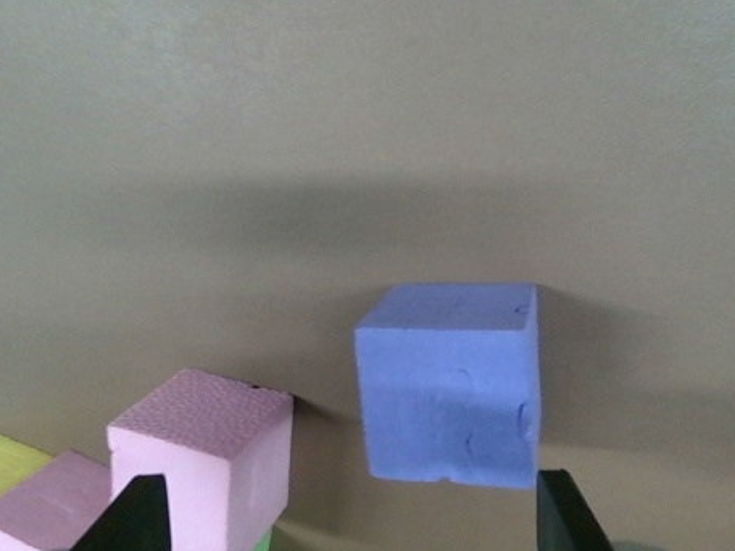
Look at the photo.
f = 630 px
* **the point at (337,403) observed depth:** 29.6 centimetres
* **depth to the point at (81,302):** 32.9 centimetres
* **the point at (215,371) distance from viewpoint:** 31.3 centimetres
* **far object the point at (91,247) vs the point at (427,58):** The point at (91,247)
* **the point at (721,464) z-depth:** 24.8 centimetres
* **the point at (366,41) camera distance:** 25.0 centimetres
* **the point at (366,41)–the point at (427,58) distance:** 2.7 centimetres
